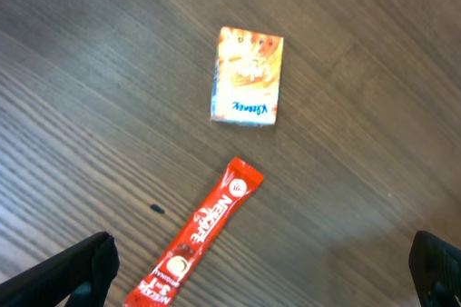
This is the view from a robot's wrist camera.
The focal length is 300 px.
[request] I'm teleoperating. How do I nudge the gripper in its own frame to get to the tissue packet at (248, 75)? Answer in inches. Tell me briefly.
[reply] I'd say 0.5 inches left, 0.7 inches up and 6.6 inches forward.
